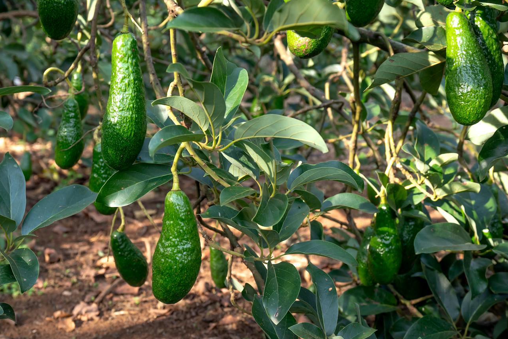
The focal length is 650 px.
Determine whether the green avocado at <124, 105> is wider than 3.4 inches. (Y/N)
N.
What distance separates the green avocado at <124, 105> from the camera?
Around 0.754 meters.
